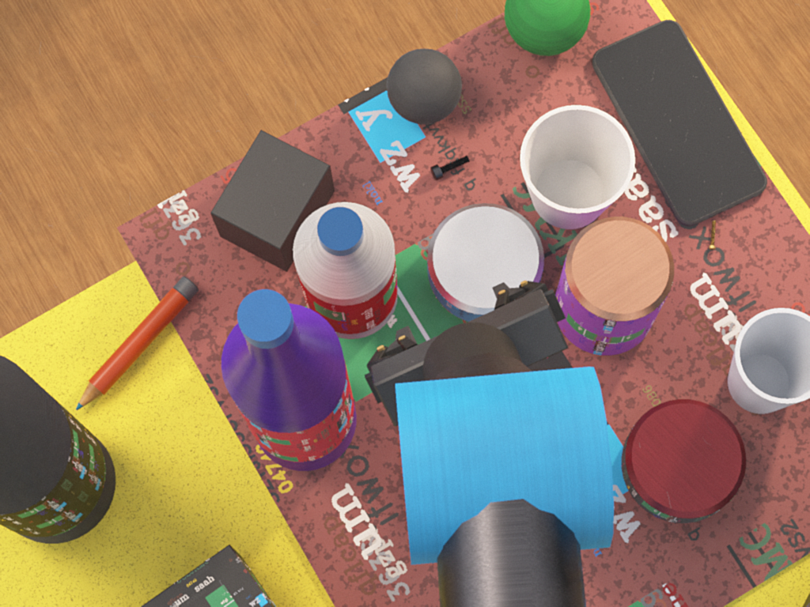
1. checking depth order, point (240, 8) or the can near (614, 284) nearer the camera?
The can near (614, 284).
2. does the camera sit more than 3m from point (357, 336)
No.
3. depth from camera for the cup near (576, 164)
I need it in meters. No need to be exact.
About 1.2m.
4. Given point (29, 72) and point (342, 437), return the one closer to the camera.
Point (342, 437).
